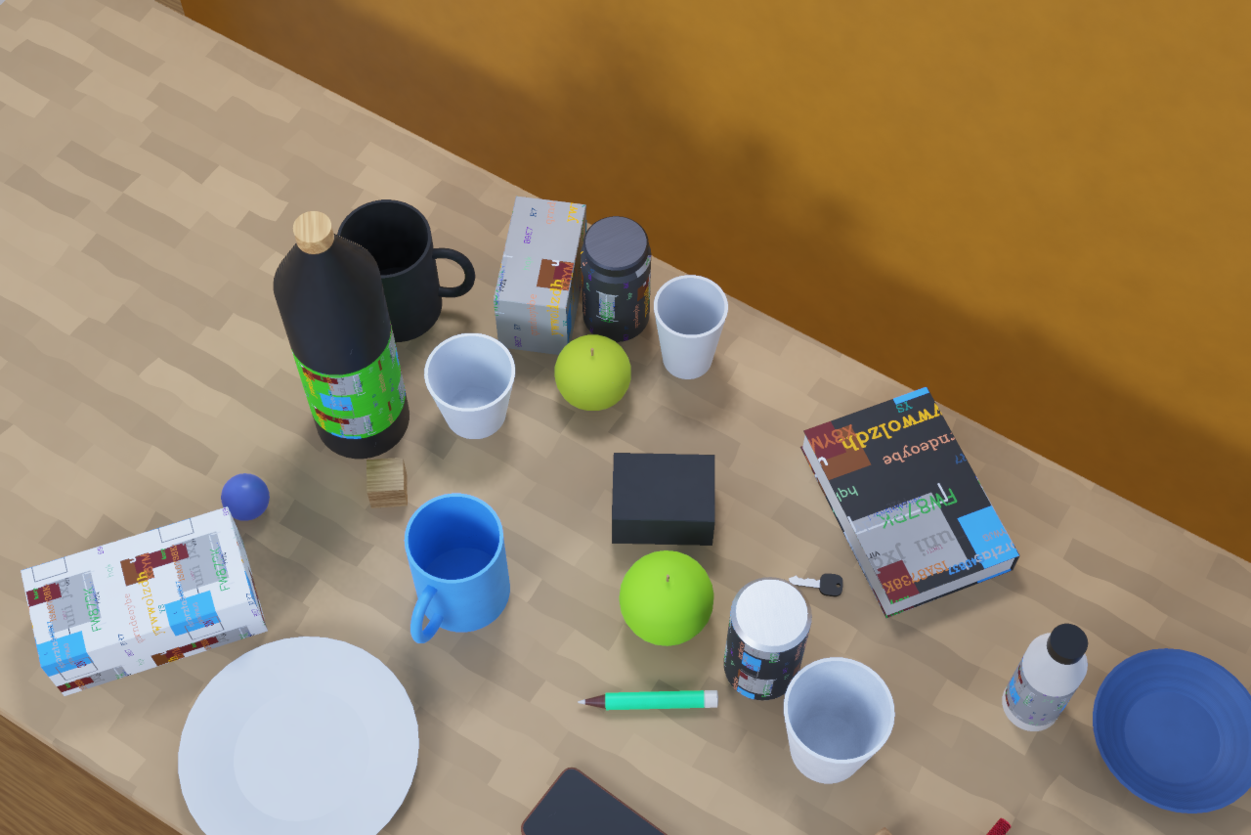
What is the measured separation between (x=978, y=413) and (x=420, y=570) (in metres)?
0.749

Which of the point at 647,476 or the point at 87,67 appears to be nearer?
the point at 647,476

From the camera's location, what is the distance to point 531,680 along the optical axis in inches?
60.35

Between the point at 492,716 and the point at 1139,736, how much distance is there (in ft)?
1.813

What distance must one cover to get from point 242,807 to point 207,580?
0.192 metres

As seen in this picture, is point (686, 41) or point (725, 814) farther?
point (686, 41)

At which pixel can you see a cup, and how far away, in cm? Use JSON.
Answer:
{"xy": [689, 316], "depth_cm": 166.9}

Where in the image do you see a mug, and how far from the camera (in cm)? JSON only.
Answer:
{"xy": [396, 252], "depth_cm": 171.1}

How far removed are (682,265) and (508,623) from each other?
62.9 cm

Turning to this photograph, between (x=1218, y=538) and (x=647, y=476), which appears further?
(x=1218, y=538)

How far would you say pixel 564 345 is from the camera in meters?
1.672

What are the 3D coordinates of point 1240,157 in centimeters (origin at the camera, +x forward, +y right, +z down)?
(143.1, 49.8, -21.0)

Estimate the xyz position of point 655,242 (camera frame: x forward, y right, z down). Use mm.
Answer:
(2041, 34, -202)

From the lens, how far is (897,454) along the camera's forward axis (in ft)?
5.260

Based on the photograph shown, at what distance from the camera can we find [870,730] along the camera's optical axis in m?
1.473

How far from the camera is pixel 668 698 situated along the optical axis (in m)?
1.510

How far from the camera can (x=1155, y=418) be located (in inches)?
69.82

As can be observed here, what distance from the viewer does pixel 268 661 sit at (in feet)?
5.002

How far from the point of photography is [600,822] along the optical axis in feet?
4.805
